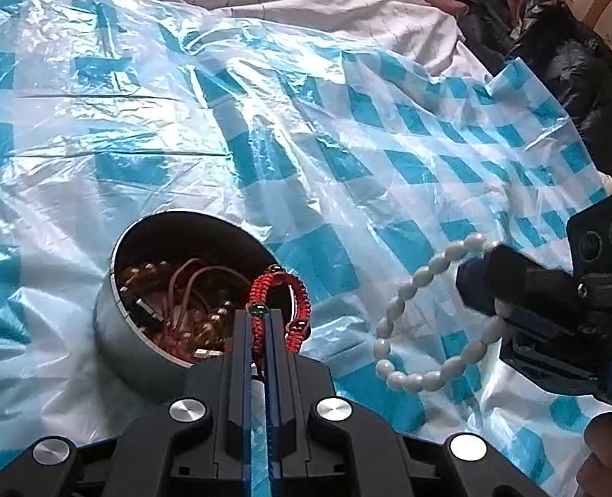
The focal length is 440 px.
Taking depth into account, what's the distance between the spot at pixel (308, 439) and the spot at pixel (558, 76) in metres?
1.075 m.
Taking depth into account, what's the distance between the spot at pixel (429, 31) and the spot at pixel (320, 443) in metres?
0.983 m.
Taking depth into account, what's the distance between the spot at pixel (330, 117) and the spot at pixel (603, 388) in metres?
0.389 m.
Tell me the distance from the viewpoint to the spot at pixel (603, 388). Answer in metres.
0.186 m.
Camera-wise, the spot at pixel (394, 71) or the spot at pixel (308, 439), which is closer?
The spot at pixel (308, 439).
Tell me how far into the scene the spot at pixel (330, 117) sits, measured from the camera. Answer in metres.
0.475 m.
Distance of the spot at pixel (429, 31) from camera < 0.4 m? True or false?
False.
